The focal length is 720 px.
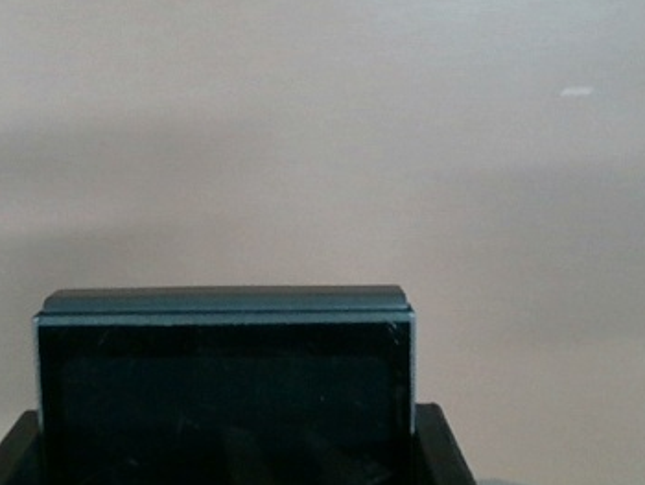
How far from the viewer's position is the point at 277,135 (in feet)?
1.119

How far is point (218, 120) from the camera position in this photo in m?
0.337

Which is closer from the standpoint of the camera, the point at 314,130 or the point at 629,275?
the point at 314,130

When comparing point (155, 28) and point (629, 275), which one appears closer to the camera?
point (155, 28)

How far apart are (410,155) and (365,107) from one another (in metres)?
0.032

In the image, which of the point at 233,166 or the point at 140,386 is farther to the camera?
the point at 233,166

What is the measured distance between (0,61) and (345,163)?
17.1cm

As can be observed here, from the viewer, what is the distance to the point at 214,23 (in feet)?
1.065

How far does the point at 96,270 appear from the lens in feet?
1.152

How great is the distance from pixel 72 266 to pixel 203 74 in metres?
0.115

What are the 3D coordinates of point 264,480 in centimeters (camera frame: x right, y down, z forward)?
(-1.1, 4.5, 13.9)

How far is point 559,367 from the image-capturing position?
0.385 m

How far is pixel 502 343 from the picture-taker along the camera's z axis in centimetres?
37.9

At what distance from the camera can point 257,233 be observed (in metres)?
0.353

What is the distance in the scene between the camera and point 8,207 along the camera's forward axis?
34.0 cm

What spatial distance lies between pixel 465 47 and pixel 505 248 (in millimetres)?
102

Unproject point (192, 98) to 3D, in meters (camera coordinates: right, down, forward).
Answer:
(-0.062, -0.069, 0.333)

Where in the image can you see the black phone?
(223,426)
